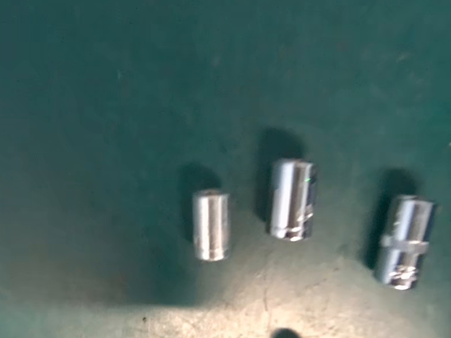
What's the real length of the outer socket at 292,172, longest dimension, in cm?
2.2cm
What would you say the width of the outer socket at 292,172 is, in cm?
1.2cm
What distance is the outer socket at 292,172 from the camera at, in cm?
10.6cm
